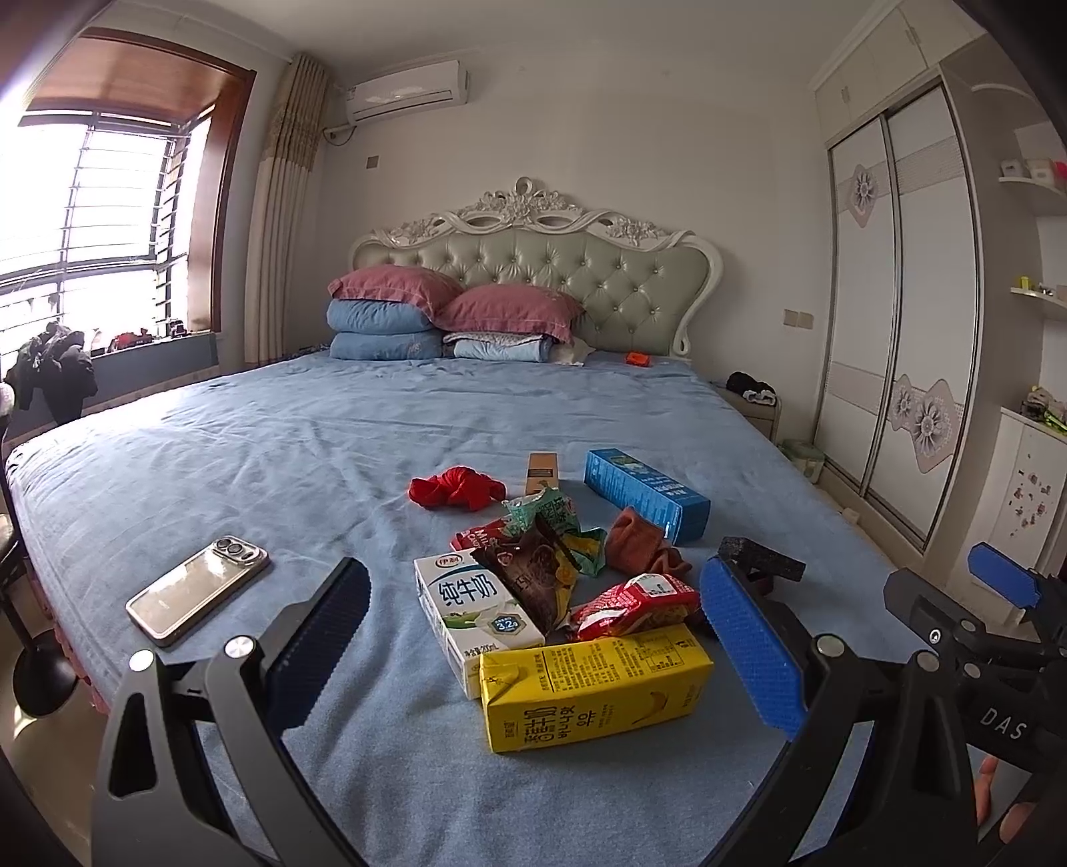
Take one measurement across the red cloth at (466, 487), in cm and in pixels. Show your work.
True size: about 11.1 cm
Edge pixels: (410, 485), (505, 490)
Apparent size = sqrt((505 - 410)^2 + (490 - 485)^2) = 95 px
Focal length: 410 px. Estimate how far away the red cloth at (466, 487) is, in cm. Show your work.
Distance from the camera = focal length * true size / apparent size = 410 * 11.1 / 95 = 47.9 cm
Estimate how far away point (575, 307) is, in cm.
190.4
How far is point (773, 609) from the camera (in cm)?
7.9
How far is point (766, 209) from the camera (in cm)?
175.0
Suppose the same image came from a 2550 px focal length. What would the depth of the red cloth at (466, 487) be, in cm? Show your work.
Distance from the camera = focal length * true size / apparent size = 2550 * 11.1 / 95 = 297.9 cm
